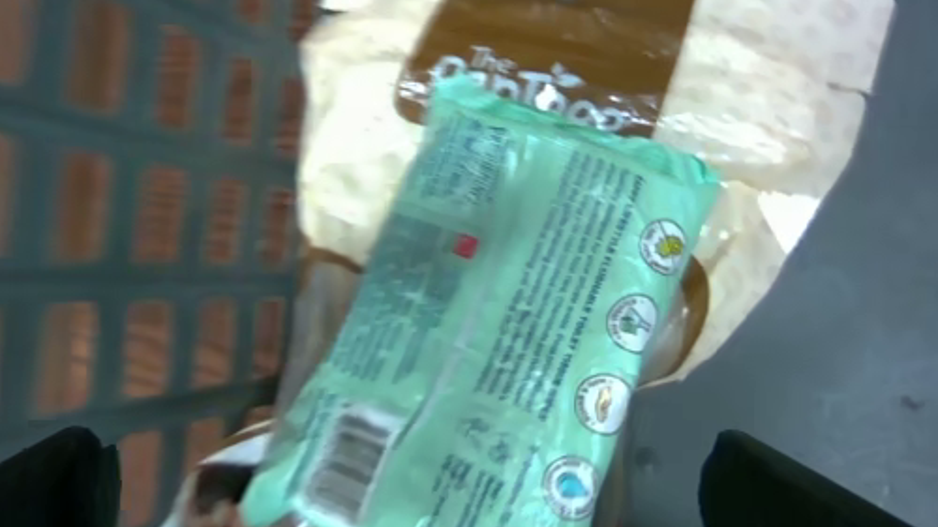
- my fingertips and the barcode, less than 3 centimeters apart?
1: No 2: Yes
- 1: No
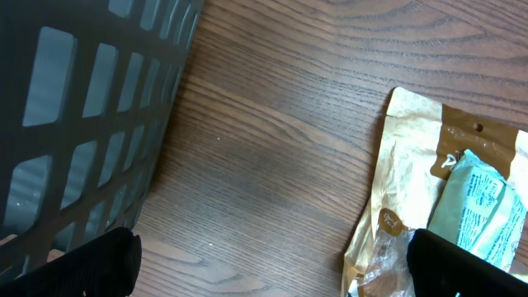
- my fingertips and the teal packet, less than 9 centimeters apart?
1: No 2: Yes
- 1: No
